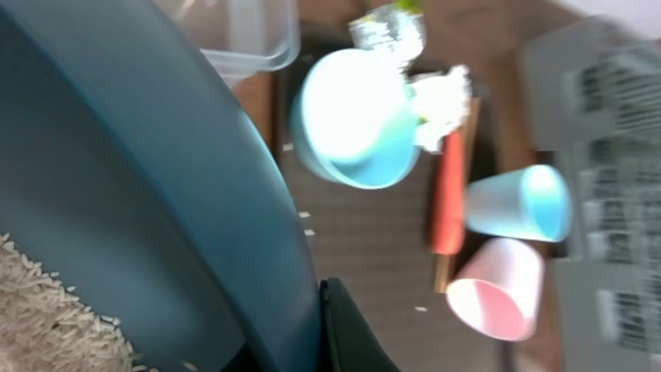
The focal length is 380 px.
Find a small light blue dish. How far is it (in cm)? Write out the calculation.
Location: (353, 120)
Edge pixels: (289, 122), (416, 116)
Span in pixels = √((416 - 289)² + (122 - 116)²) = 127 px
Actual span ≈ 11.6 cm
Depth = focal length × actual span / span in pixels = 380 × 11.6 / 127 = 34.7 cm
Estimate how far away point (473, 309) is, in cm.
40.1
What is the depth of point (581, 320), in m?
0.476
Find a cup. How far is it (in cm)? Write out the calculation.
Location: (490, 272)
Edge pixels: (486, 335), (502, 238)
Span in pixels = √((502 - 486)² + (335 - 238)²) = 98 px
Actual span ≈ 10.1 cm
Depth = focal length × actual span / span in pixels = 380 × 10.1 / 98 = 39.2 cm
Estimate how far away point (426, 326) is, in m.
0.374
